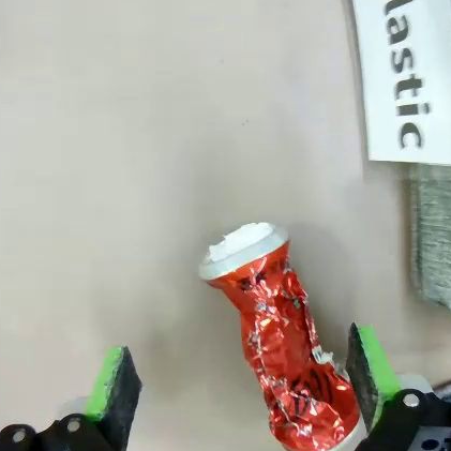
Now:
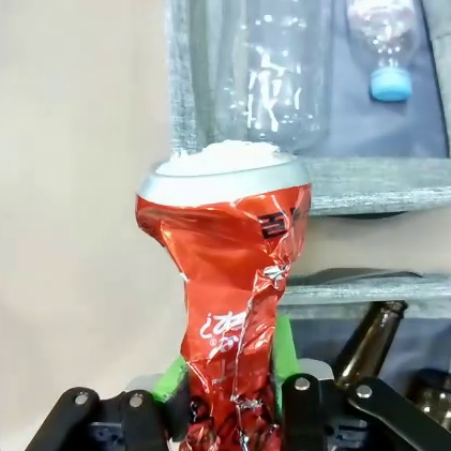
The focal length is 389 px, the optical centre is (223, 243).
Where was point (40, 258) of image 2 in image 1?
hidden
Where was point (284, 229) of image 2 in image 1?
moved
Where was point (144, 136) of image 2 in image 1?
[312, 206]
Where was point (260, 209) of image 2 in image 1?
moved
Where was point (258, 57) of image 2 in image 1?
out of view
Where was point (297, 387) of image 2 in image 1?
on the gripper
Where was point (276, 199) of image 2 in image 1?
moved
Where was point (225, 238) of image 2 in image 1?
moved
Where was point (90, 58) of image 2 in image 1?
[186, 53]
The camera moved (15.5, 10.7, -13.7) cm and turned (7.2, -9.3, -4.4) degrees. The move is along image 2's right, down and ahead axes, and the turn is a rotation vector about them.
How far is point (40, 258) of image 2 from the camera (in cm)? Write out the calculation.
In image 1: hidden, so can't triangulate
Depth: about 37.3 cm
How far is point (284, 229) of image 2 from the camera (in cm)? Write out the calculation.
In image 1: it moved, so can't triangulate
Depth: about 10.6 cm
